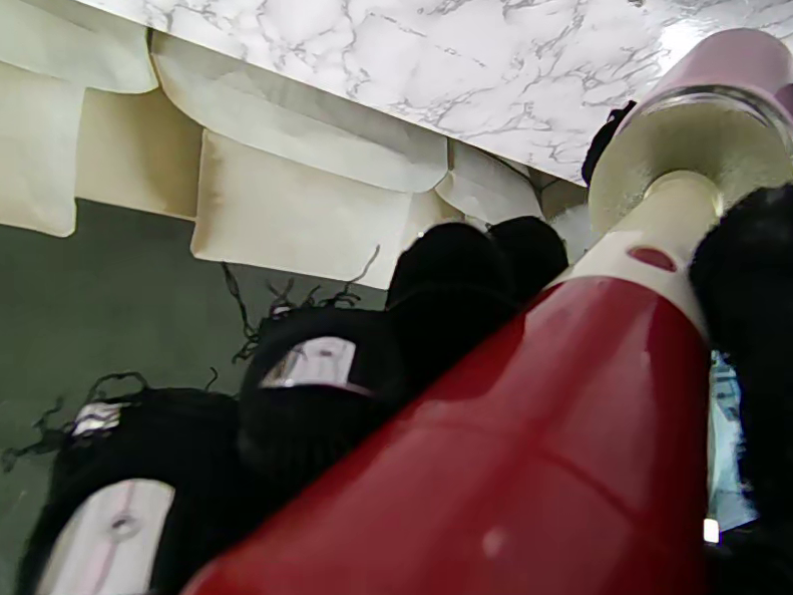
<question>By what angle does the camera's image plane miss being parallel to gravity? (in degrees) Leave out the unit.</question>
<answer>4</answer>
